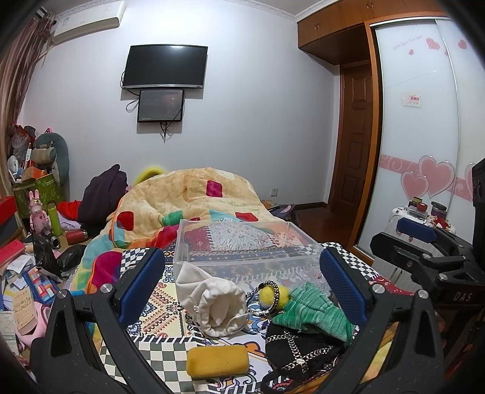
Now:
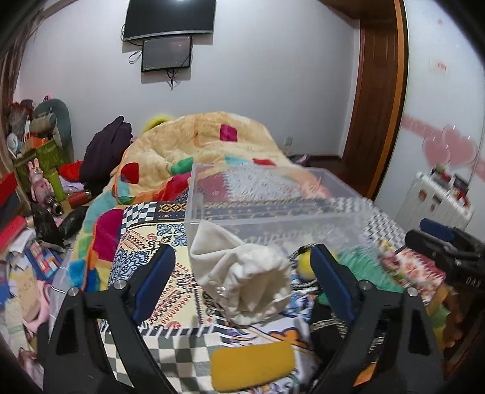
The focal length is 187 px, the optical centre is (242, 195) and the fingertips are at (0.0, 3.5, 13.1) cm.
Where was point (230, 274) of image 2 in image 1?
[202, 296]
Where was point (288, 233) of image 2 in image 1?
[256, 275]
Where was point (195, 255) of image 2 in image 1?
[179, 284]
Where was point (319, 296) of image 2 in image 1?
[273, 318]
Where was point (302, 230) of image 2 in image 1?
[269, 273]
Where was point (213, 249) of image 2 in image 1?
[191, 281]
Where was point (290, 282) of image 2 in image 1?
[247, 307]
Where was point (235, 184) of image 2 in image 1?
[216, 237]
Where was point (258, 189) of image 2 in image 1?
[235, 240]
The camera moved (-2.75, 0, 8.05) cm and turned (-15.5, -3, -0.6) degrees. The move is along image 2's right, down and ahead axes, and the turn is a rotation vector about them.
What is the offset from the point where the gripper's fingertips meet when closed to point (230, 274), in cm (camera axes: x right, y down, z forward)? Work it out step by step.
Match in image 1: (202, 296)
Lens distortion: too large to triangulate
Depth by eye ~ 13.4 cm
Right of the camera ~ -1.0 cm
Down from the camera ~ 6.0 cm
From the fingertips = (right, down, depth) - fingertips = (-1.0, 6.0, 13.4) - (0.0, 3.5, 13.1) = (-1.0, 2.5, 0.3) cm
If I closed now, would that point be between the fingertips? no
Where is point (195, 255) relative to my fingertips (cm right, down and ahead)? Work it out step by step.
Match in image 1: (179, 284)
Lens distortion: too large to triangulate
Depth by eye ~ 14.9 cm
Right of the camera ~ -4.0 cm
Down from the camera ~ 5.1 cm
From the fingertips = (right, down, depth) - fingertips = (-4.0, 5.1, 14.9) - (0.0, 3.5, 13.1) = (-4.0, 1.6, 1.8) cm
If I closed now, would that point be between the fingertips? no
